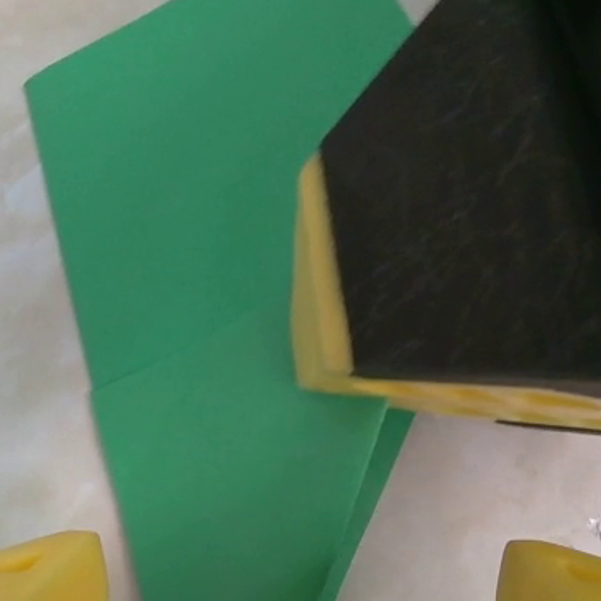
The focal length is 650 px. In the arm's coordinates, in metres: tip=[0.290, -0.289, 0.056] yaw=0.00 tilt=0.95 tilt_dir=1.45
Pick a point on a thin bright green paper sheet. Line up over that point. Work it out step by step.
Thin bright green paper sheet: pixel (181, 125)
Spot straight below the gripper: (269, 596)
Error right in the picture ≈ -0.029 m
Error up in the picture ≈ 0.121 m
Picture right, in the arm's axes = (cos(yaw), sin(yaw)) = (cos(0.00), sin(0.00)) = (1.000, 0.000)
Picture up, in the arm's axes = (-sin(yaw), cos(yaw)) = (0.000, 1.000)
Move = error right × picture right + error up × picture up = -0.029 × (1.000, 0.000) + 0.121 × (0.000, 1.000) = (-0.029, 0.121) m
Target = tip + move = (0.290, -0.289) + (-0.029, 0.121) = (0.261, -0.168) m
Length of the move = √((-0.029)² + 0.121²) = 0.124 m
Lined up before the move (within 0.02 m)? 0.124 ≥ 0.02, so no
